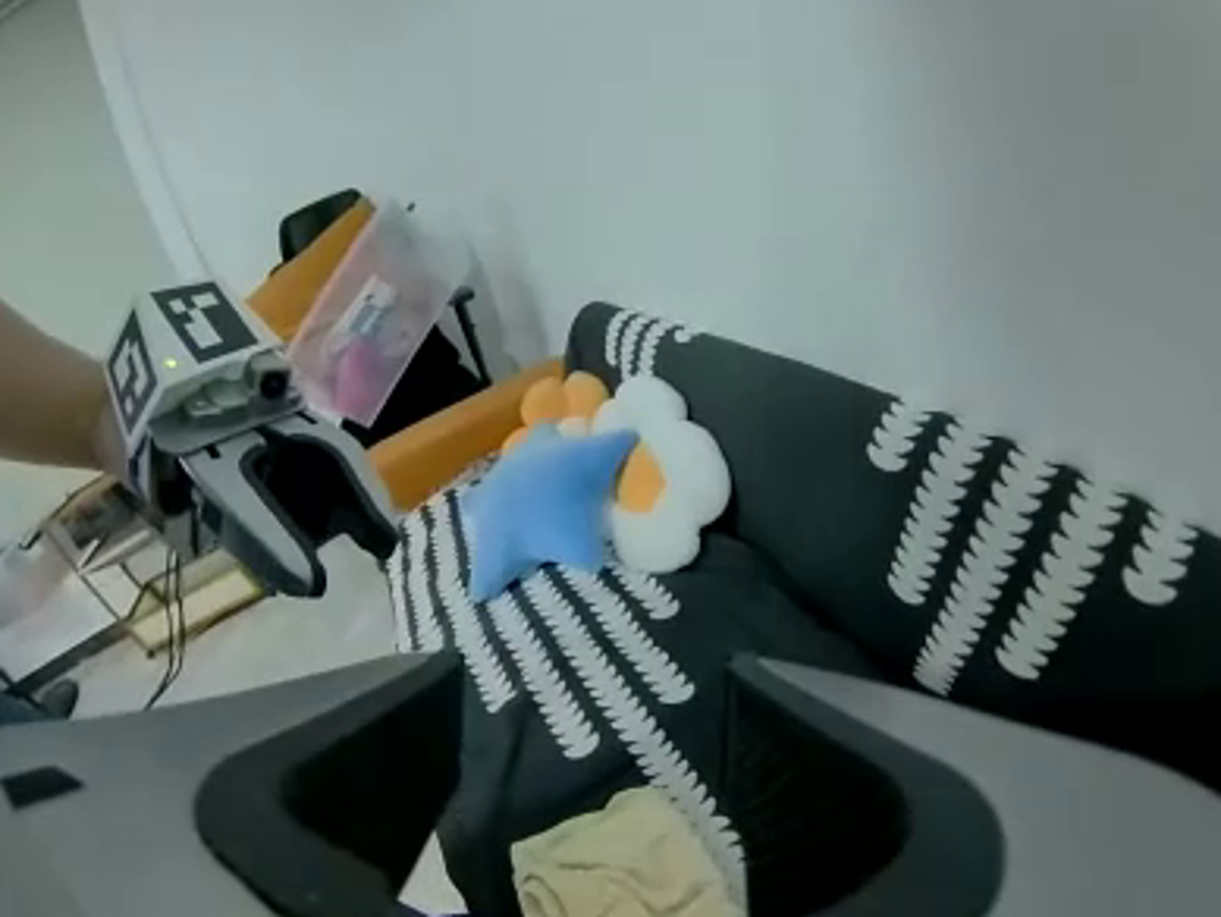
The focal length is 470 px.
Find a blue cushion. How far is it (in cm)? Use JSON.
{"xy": [544, 500], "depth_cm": 73.2}
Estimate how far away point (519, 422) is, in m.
1.093
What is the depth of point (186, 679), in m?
1.243
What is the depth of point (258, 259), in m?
1.384
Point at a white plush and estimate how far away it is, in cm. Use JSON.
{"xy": [660, 538], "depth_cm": 71.6}
